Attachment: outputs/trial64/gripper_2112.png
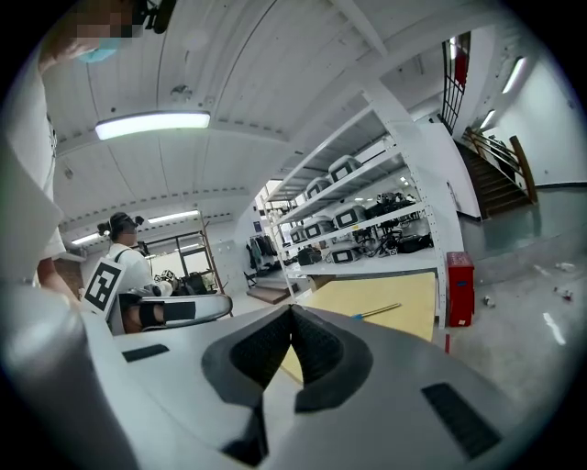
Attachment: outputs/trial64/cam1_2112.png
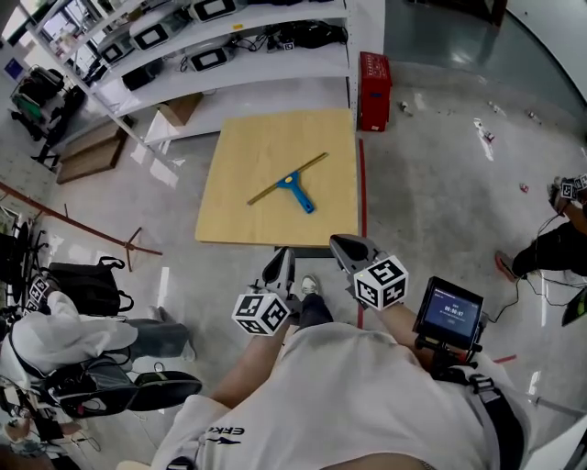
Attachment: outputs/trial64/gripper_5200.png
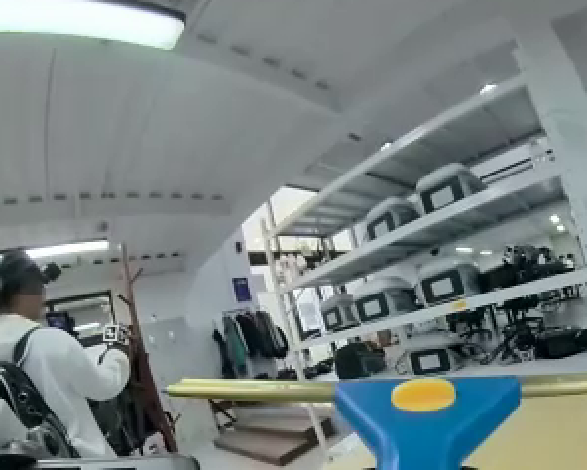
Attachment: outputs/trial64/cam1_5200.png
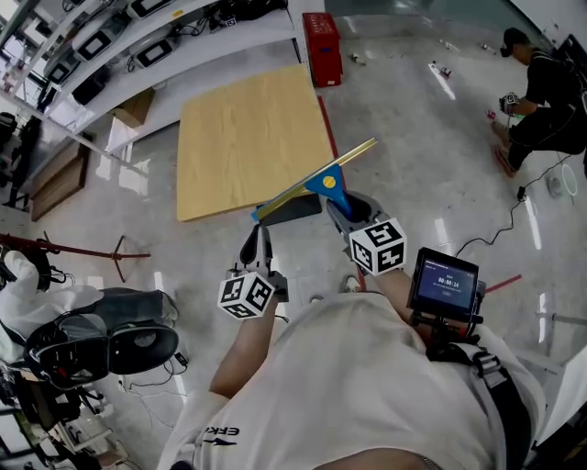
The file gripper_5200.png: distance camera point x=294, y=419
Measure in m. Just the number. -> 2.97
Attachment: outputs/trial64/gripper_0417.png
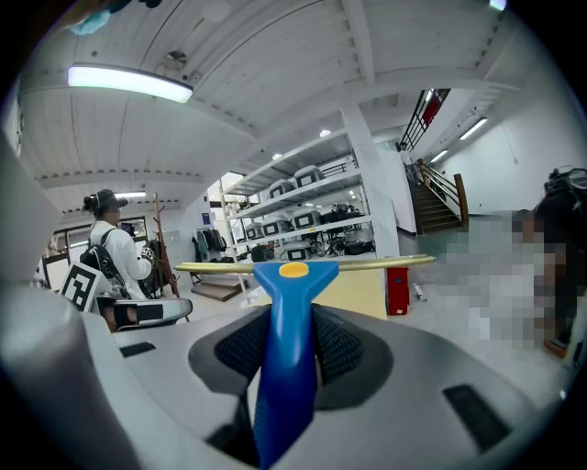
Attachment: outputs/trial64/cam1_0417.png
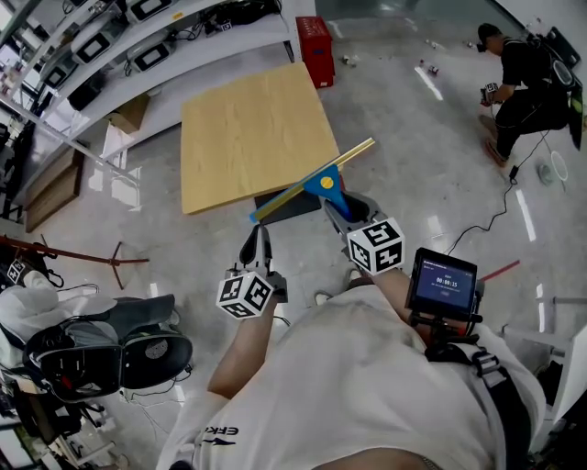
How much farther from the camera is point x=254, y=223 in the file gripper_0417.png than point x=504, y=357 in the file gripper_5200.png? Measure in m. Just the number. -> 0.87
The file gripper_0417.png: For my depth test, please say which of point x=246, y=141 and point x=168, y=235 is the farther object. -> point x=168, y=235
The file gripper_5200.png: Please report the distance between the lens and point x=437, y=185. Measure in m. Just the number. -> 1.37
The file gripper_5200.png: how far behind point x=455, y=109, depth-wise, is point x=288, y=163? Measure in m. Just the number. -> 1.84
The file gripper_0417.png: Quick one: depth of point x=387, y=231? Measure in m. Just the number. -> 1.37
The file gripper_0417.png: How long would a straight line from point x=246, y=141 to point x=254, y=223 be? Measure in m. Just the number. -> 1.55
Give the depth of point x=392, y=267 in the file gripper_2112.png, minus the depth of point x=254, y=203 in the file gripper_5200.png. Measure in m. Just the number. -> -2.57
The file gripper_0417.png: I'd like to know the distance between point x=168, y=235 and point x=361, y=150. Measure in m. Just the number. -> 4.86
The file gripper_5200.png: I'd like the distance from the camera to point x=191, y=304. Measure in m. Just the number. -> 4.86
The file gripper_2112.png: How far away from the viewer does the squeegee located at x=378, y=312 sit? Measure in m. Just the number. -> 0.38
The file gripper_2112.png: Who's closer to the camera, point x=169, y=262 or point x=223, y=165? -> point x=223, y=165
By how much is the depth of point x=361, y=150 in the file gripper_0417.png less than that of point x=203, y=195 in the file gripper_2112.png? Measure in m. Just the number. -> 1.47
